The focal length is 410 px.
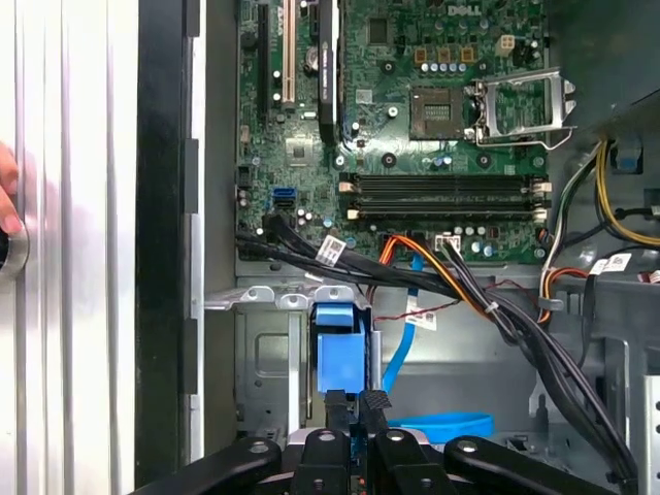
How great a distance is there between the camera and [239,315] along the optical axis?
0.34 meters

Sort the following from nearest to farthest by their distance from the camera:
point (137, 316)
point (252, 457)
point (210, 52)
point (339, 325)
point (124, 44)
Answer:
point (252, 457) → point (137, 316) → point (339, 325) → point (210, 52) → point (124, 44)

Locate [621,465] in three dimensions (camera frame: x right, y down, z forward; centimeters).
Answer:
(14.8, 10.7, 20.4)

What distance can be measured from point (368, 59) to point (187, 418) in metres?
0.29

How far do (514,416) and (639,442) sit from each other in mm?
163

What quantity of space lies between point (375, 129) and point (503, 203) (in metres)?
0.12

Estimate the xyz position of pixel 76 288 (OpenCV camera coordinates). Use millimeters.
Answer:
(-215, 31, 348)

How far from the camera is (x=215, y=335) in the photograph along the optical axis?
0.890ft

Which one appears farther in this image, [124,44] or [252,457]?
[124,44]

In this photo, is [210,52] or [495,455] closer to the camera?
[495,455]

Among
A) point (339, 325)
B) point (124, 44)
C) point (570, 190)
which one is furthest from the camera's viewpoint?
point (124, 44)

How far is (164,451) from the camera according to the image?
0.17 metres

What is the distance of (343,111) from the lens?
306 millimetres

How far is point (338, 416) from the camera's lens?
0.14 m

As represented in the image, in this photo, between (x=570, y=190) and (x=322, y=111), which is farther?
(x=570, y=190)

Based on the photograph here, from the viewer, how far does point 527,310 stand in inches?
12.83

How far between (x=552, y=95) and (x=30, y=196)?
43.1 cm

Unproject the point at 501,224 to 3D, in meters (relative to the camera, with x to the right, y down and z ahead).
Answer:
(0.137, -0.022, 0.322)

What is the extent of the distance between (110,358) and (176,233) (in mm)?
238

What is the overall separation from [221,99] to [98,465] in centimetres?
31.9

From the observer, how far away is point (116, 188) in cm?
34.8

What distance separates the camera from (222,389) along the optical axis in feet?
0.94

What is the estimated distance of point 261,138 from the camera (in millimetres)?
327
